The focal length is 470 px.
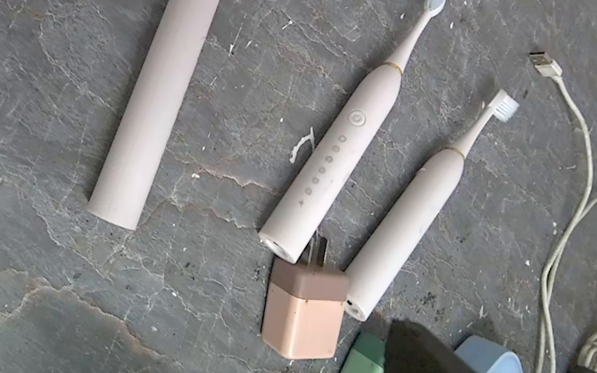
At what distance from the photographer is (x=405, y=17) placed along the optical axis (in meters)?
0.352

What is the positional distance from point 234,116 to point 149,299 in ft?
0.336

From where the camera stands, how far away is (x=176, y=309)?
0.848ft

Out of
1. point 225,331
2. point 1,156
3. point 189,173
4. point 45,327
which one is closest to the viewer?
point 1,156

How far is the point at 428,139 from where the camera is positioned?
15.25 inches

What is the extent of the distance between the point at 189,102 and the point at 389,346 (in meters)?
0.169

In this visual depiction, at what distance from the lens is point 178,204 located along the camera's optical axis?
9.80 inches

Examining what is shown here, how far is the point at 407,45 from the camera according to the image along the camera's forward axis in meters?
0.334

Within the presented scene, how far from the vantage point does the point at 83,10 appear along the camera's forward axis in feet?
0.643

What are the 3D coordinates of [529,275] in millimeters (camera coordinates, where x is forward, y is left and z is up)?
(510, -194, -66)

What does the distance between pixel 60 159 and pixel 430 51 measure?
0.926 feet

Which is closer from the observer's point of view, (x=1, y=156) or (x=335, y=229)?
(x=1, y=156)

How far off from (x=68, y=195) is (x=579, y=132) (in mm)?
508

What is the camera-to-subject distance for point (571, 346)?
0.580 m

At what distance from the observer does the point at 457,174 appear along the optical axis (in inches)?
14.75

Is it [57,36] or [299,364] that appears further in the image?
[299,364]

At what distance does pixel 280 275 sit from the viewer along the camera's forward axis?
291mm

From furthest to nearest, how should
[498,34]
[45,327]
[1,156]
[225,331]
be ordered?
[498,34] > [225,331] > [45,327] > [1,156]

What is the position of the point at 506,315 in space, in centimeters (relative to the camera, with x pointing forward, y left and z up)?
(49.0, -16.6, -9.6)

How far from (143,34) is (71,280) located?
11.8 centimetres

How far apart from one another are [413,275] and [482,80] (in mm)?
158

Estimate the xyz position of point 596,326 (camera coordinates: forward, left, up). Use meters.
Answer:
(0.614, -0.289, -0.124)

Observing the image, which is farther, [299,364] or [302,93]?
[299,364]
